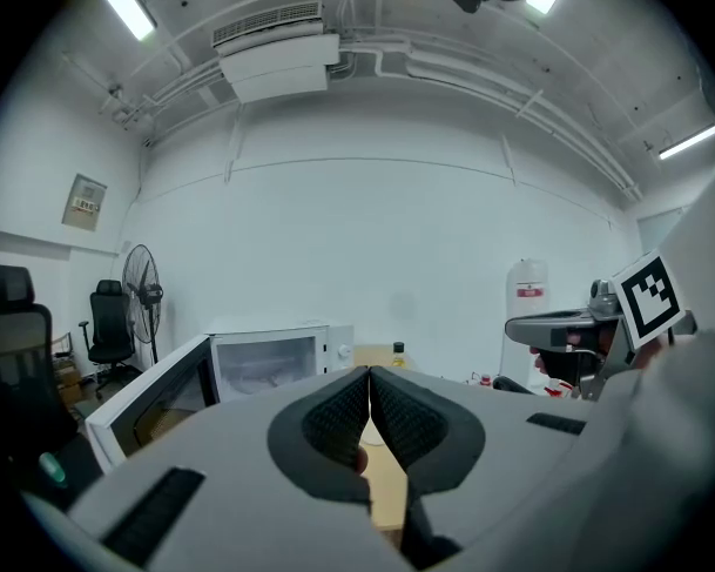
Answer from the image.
Point to a microwave. Write "not visible" for anything that's not in the picture. -> (271, 364)
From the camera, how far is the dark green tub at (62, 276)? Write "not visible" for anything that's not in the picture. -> not visible
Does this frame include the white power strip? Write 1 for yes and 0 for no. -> 0
